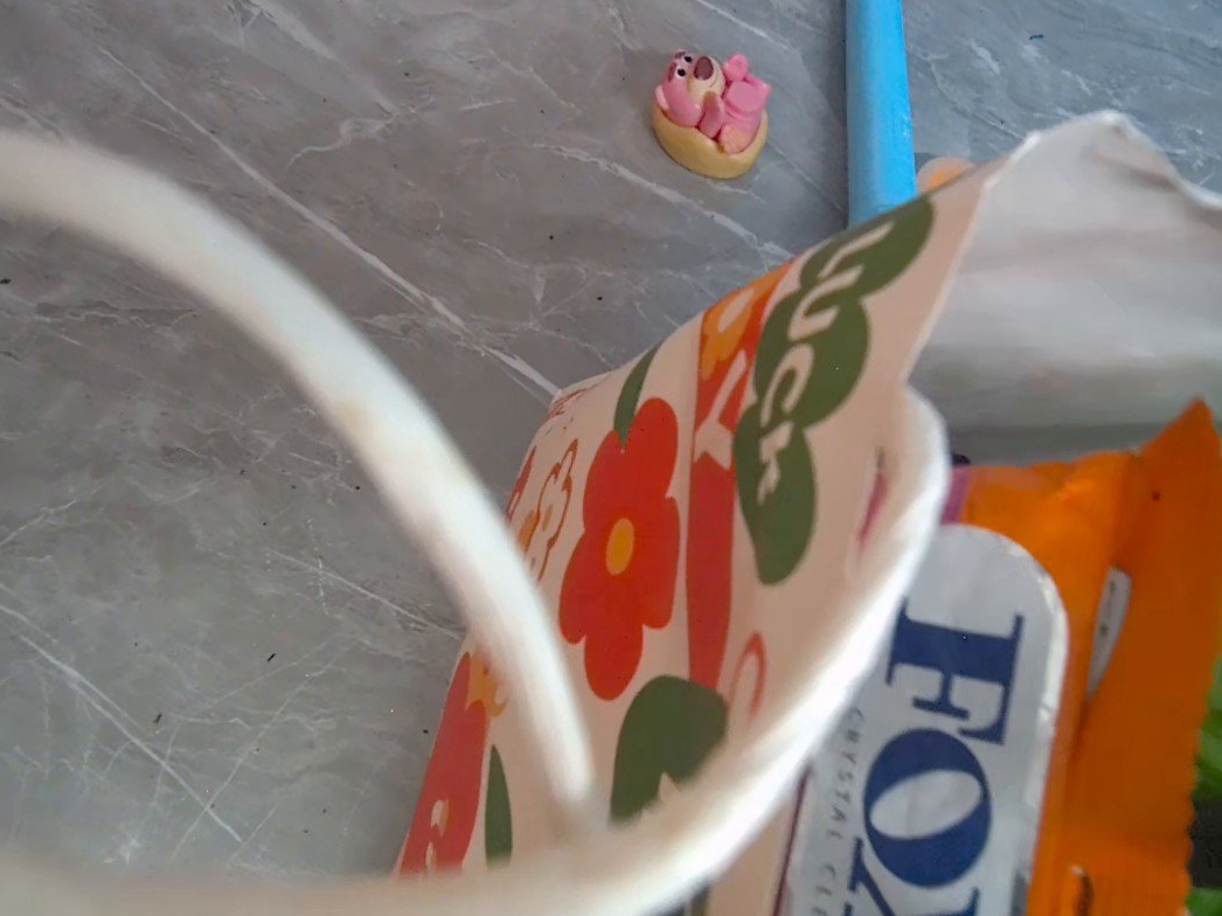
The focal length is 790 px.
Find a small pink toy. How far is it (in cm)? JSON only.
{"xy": [713, 124], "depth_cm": 39.9}
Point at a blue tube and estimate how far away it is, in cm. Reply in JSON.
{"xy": [876, 133], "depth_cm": 40.7}
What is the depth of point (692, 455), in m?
0.12
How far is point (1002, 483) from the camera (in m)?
0.13
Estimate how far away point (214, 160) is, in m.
0.39
